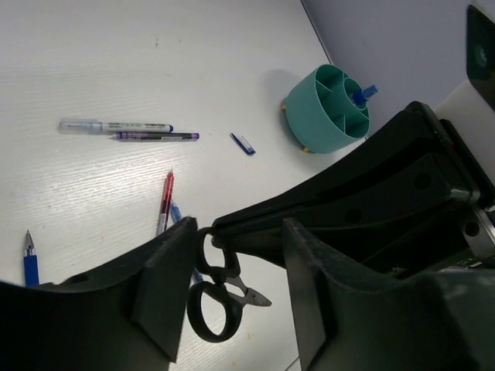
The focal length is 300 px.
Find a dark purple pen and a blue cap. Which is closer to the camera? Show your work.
Dark purple pen: pixel (122, 135), depth ≈ 37.1 cm
Blue cap: pixel (361, 96), depth ≈ 50.2 cm
Depths: 37.1 < 50.2
Closer to the camera: dark purple pen
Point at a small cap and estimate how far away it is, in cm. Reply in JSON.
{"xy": [69, 125], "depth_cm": 33.9}
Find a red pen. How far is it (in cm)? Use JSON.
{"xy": [168, 181], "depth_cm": 39.0}
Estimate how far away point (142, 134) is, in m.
0.39
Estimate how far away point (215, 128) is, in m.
0.47
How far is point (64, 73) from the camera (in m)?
0.36
